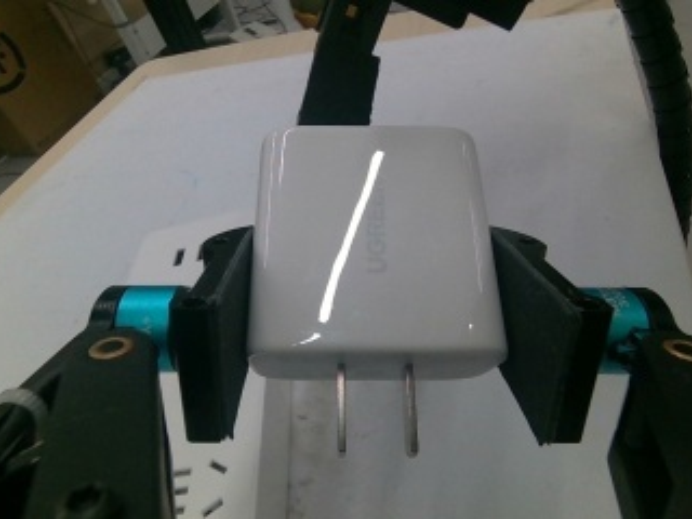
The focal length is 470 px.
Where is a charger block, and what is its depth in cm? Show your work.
Pixel: (375, 288)
Edge pixels: (254, 254), (491, 254)
Apparent span = 491 - 254 = 237 px
Real span ≈ 4.1 cm
Depth = focal length × real span / apparent span = 470 × 4.1 / 237 = 8.1 cm
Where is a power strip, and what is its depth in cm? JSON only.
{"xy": [230, 472], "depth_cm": 16.5}
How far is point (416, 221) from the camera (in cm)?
8.1
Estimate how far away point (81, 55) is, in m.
2.351
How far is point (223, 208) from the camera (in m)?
0.329
